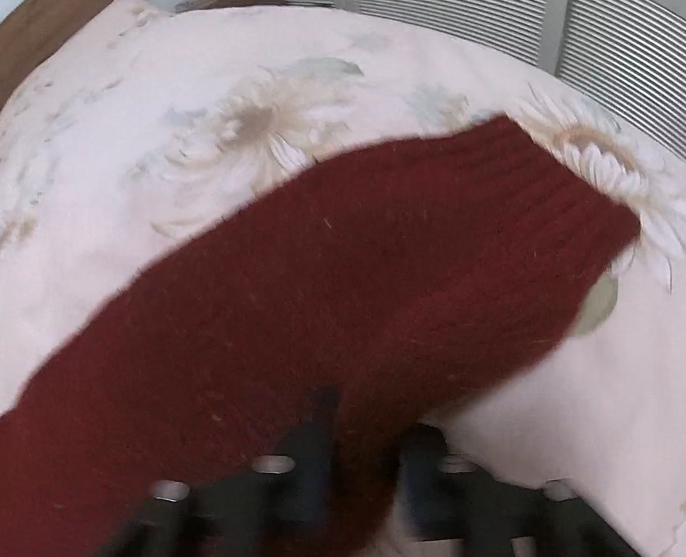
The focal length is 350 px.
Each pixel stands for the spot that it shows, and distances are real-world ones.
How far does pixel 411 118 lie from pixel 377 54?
0.346 ft

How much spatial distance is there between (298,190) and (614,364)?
0.168 meters

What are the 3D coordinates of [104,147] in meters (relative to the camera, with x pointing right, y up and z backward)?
(-0.248, 0.140, -0.276)

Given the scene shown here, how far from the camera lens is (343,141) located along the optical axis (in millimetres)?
192

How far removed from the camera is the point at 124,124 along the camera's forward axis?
0.947 ft

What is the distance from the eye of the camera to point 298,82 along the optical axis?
0.239m

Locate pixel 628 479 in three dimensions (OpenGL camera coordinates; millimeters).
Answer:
(114, -78, -85)

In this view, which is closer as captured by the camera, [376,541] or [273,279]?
[376,541]

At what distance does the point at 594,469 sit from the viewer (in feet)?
0.301

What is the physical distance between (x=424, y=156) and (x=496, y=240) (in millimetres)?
62

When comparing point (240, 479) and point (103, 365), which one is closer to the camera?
point (240, 479)

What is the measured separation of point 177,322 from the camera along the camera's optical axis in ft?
0.464

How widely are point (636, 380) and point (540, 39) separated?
92.5 centimetres

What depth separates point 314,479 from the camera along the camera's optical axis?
7.0 cm

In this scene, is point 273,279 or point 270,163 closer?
point 273,279

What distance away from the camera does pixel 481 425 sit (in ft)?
0.366

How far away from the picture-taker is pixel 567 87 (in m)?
0.202
